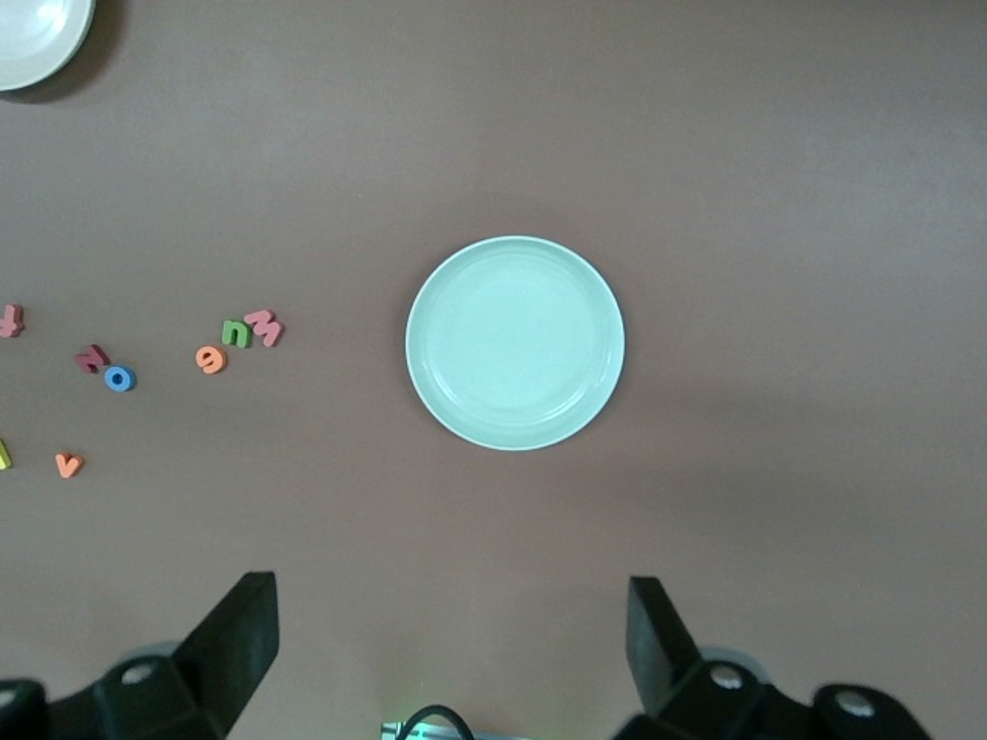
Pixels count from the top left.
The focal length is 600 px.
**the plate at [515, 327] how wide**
0.197 m

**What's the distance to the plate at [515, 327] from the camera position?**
0.557 m

